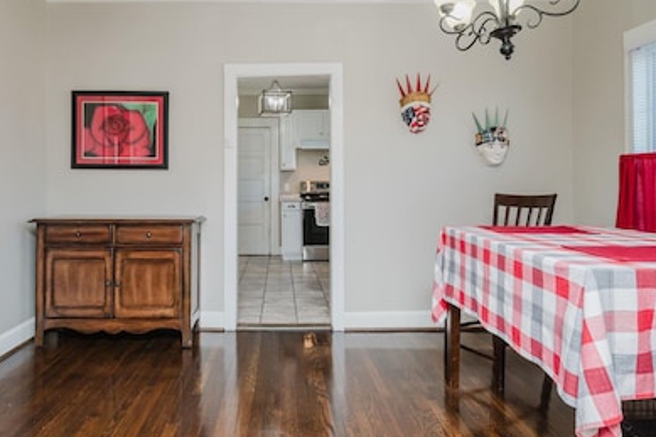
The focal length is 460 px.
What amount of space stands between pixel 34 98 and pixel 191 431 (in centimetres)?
261

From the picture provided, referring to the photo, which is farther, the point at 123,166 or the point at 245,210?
the point at 245,210

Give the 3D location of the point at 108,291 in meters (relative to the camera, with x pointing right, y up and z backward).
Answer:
(-1.48, -0.48, -3.04)

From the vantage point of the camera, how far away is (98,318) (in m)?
3.05

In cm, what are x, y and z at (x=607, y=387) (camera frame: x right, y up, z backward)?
(74, -45, -131)

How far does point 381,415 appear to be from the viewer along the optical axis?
2.23 metres

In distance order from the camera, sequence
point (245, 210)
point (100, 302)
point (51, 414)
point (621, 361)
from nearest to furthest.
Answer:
point (621, 361) < point (51, 414) < point (100, 302) < point (245, 210)

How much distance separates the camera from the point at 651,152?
9.70 ft

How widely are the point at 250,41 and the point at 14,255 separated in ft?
7.37

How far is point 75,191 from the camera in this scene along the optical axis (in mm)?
3404

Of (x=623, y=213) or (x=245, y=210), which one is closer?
(x=623, y=213)

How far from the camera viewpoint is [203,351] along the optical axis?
3059 millimetres

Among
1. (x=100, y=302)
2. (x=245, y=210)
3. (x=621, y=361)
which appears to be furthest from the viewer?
(x=245, y=210)

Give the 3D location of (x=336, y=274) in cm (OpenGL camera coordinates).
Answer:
(5, -42, -355)

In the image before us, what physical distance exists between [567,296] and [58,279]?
300 centimetres

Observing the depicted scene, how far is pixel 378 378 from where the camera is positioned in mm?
2677

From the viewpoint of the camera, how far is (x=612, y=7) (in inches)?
125

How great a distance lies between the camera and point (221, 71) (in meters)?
3.43

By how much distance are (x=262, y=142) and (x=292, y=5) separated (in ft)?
12.4

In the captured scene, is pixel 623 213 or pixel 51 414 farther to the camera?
pixel 623 213

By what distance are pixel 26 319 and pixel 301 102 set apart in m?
5.08

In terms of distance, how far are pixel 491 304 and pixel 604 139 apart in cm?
206

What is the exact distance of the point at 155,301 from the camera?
307 centimetres
